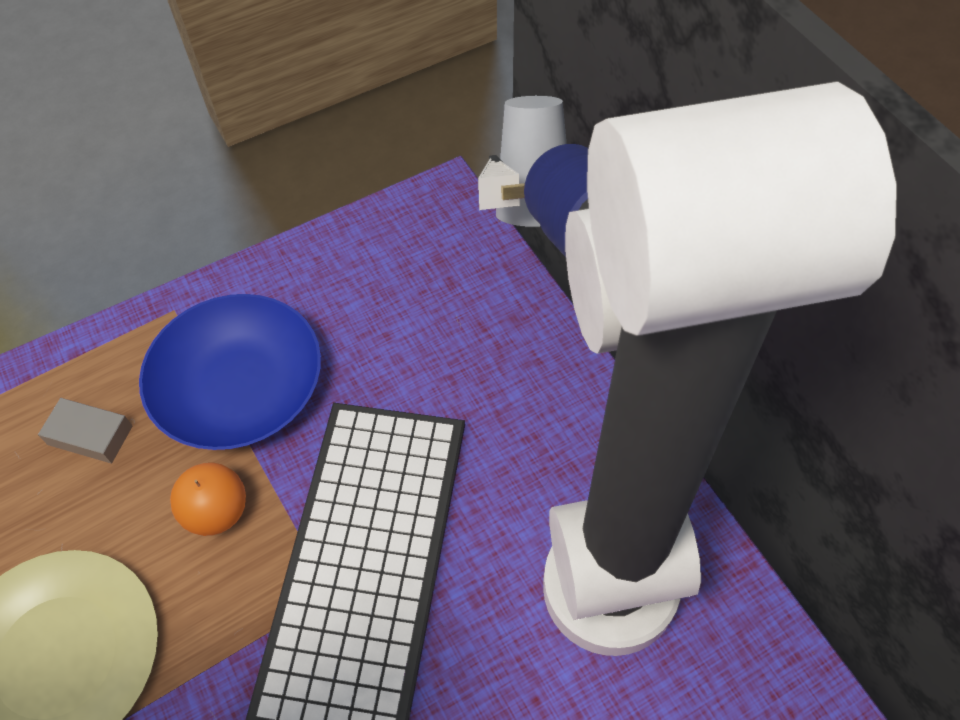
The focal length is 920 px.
Q: How much farther than the keyboard at (361,570) is the point at (532,237) from the camera?
[A] 39.9 cm
[B] 18.5 cm
A: A
Q: How much farther than the point at (936,177) is the bowl at (229,371) from the camera?
[A] 37.1 cm
[B] 21.9 cm
A: A
Q: How much farther than the box at (85,430) is the point at (76,311) from the camera?
[A] 232.0 cm
[B] 111.8 cm
[C] 481.7 cm
A: B
Q: how far away is the point at (410,635) from the camera in this shot
[A] 16.8 cm
[B] 36.0 cm
[C] 77.1 cm
[D] 7.8 cm
A: C
Q: What depth does the camera see the point at (306,198) at?
[A] 213.9 cm
[B] 116.7 cm
[C] 391.9 cm
[D] 718.0 cm
A: A
Q: Checking: how far is the point at (44,523) from my camera right now?
[A] 8.1 cm
[B] 17.8 cm
[C] 38.8 cm
[D] 84.6 cm
A: D
Q: How far is the bowl at (229,371) located from the point at (936,177)?
[A] 44.3 cm
[B] 65.4 cm
[C] 30.0 cm
[D] 20.3 cm
A: B
Q: Camera distance of the point at (212,525)?
[A] 36.5 cm
[B] 80.0 cm
A: B
